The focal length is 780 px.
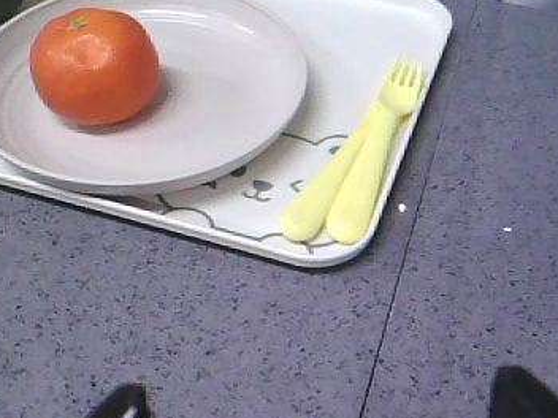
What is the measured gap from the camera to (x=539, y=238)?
16.45 inches

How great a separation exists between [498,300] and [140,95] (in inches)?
8.97

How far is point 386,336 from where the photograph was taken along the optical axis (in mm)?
372

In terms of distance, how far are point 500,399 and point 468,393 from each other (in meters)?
0.259

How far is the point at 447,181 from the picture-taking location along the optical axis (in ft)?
1.468

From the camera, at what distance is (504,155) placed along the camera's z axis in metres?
0.463

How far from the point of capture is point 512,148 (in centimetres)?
46.9

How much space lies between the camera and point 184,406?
345 millimetres

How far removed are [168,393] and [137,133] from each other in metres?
0.177

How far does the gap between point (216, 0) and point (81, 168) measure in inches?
6.52

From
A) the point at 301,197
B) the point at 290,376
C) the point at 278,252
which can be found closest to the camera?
the point at 290,376

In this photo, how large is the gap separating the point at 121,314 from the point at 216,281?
4.9cm

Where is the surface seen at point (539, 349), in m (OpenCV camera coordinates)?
(0.125, 0.067, 0.368)

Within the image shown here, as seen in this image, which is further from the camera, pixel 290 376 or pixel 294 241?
pixel 294 241

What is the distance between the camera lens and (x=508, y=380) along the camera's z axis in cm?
10.8

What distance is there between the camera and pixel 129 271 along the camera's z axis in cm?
39.9

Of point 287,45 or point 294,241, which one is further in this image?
point 287,45

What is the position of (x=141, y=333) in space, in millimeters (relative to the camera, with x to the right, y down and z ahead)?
(-65, 59, 372)

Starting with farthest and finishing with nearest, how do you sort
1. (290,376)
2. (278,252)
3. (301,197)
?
(301,197) → (278,252) → (290,376)

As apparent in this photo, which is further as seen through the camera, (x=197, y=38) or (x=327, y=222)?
(x=197, y=38)

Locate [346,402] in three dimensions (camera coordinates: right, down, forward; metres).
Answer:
(0.030, 0.087, 0.346)

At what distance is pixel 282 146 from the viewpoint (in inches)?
18.26
